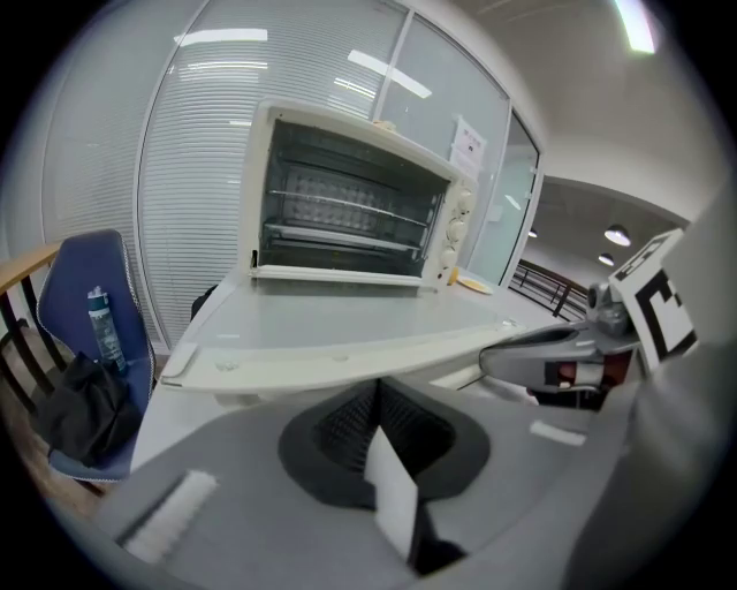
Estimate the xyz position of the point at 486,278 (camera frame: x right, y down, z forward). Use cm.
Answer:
(126.2, -15.9, 167.0)

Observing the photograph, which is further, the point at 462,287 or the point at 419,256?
the point at 462,287

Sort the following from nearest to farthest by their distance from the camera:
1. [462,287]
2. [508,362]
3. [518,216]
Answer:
[508,362]
[462,287]
[518,216]

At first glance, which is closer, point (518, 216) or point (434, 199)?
point (434, 199)

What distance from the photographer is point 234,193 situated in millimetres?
561

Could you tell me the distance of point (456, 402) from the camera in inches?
2.56

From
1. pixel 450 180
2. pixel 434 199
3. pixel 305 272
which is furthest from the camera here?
pixel 434 199

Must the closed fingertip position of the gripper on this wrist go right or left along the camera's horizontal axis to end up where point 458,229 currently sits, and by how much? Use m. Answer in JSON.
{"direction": "right", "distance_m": 0.172}

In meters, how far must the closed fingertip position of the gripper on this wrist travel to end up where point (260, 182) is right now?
0.263

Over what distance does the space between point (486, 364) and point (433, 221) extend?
28.8 centimetres

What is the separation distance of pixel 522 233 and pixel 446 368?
232.8 centimetres

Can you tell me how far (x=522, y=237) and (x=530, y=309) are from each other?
179.5 centimetres

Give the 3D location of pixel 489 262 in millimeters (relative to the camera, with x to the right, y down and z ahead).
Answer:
(1241, -319, 1572)

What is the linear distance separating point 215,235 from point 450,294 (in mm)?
950

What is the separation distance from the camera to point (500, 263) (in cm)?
166.4

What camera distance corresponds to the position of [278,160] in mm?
217

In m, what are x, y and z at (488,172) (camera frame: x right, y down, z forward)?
(0.900, -0.918, 1.002)

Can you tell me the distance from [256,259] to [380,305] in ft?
0.645

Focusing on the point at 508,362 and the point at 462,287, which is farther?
the point at 462,287

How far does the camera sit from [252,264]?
22.2 centimetres

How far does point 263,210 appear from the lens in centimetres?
21.3

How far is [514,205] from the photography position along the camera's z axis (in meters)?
1.358

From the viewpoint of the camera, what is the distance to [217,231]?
0.597 m

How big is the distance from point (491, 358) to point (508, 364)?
1.8 cm

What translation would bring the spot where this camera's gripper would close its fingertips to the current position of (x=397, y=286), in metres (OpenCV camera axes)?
(0.053, -0.068, 0.265)

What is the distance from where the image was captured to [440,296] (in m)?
0.377
